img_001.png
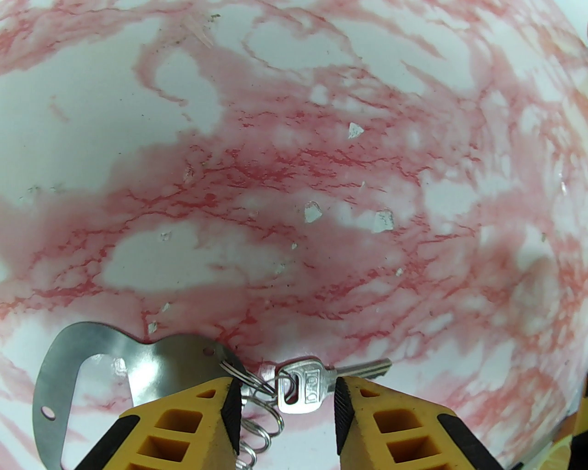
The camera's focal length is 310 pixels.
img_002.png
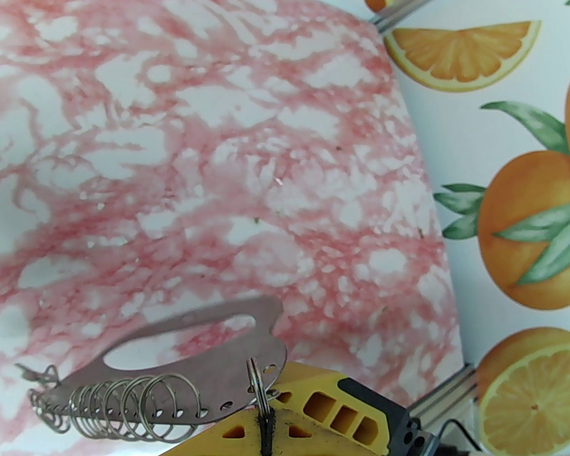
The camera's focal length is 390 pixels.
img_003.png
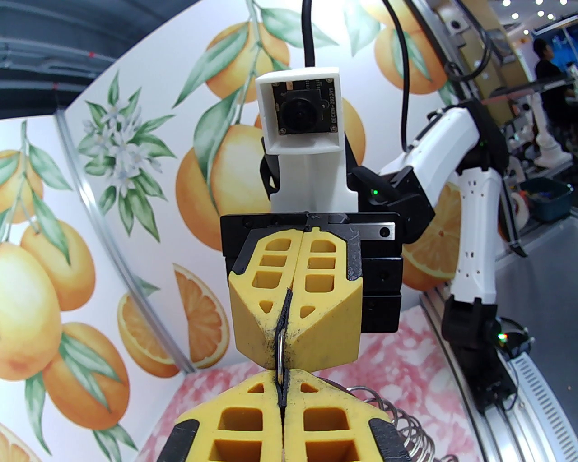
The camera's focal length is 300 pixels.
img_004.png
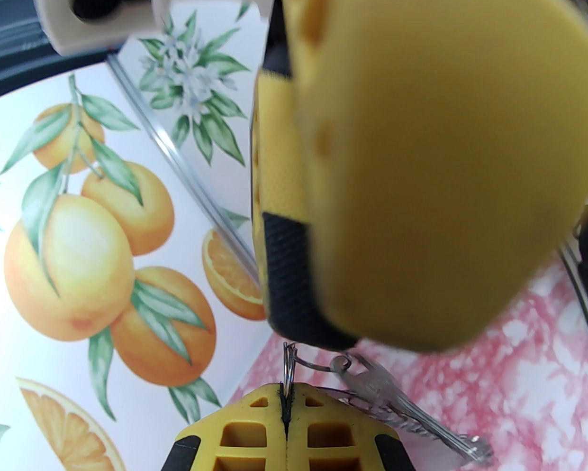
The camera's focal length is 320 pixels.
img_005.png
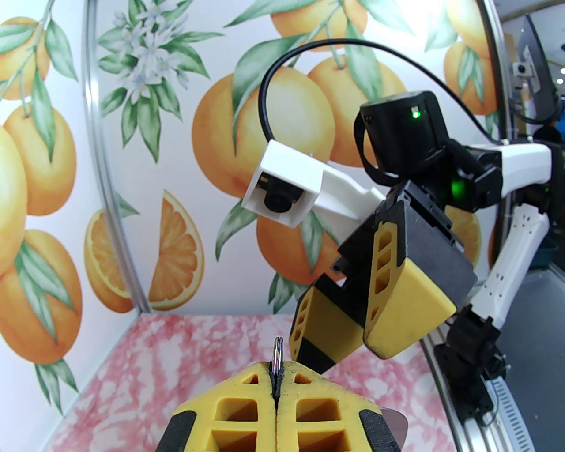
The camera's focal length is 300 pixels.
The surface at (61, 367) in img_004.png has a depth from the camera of 42.7cm.
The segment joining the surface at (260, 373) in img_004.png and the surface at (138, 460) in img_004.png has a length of 35.2cm.
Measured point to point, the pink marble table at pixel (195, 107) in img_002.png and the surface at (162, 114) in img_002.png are 4.2cm apart.
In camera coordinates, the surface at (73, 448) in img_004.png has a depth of 36.5cm.
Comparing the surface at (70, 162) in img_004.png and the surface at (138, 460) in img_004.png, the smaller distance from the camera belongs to the surface at (138, 460) in img_004.png.
